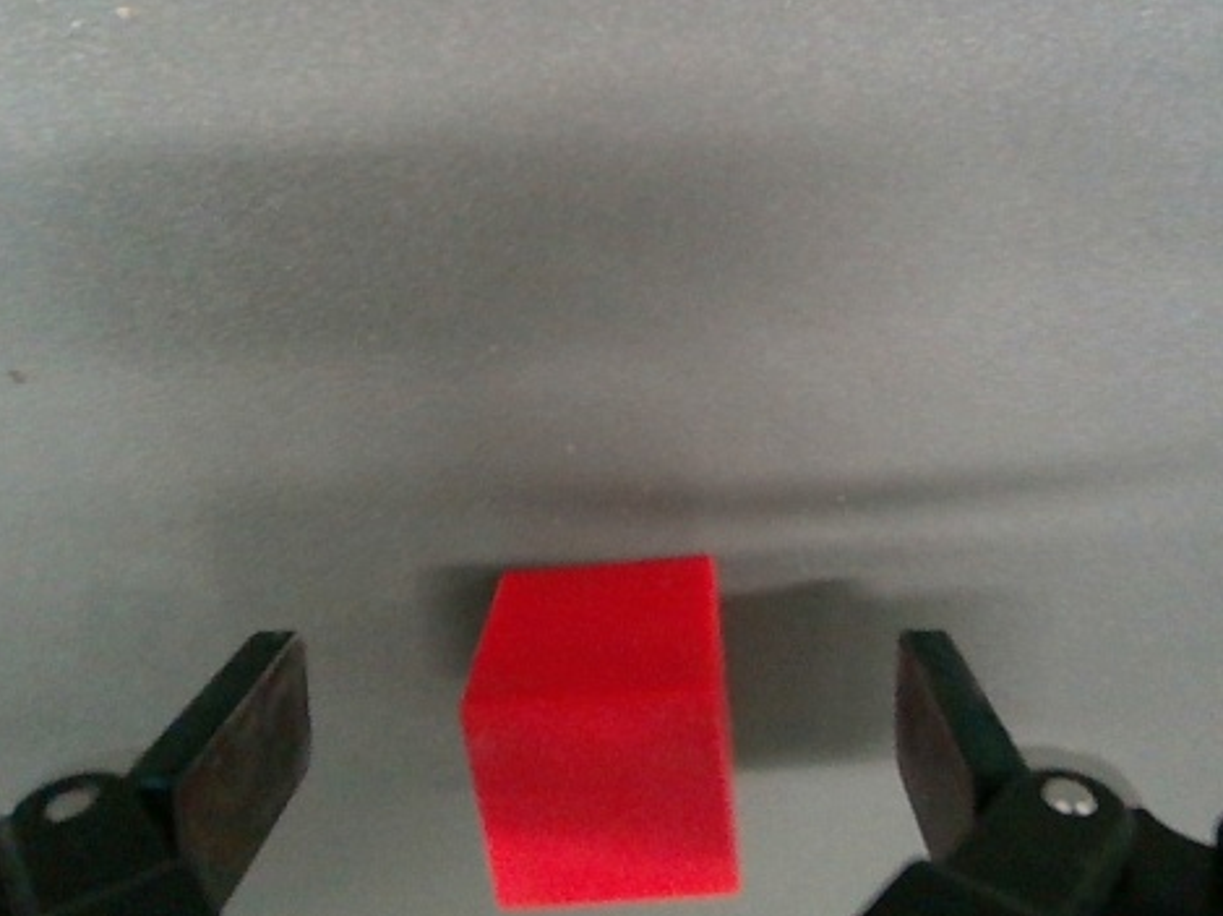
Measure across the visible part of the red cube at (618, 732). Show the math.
Actual span ≈ 3.5 cm
Endpoints: (467, 745), (729, 724)
Span in the image = √((729 - 467)² + (745 - 724)²) = 263 px
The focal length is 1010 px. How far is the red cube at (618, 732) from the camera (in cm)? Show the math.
Depth = focal length × actual span / span in the image = 1010 × 3.5 / 263 = 13.4 cm
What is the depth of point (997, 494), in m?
0.16
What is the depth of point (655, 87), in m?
0.14
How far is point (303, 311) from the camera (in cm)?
15.5
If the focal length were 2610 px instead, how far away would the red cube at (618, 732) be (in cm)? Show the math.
Depth = focal length × actual span / span in the image = 2610 × 3.5 / 263 = 34.7 cm
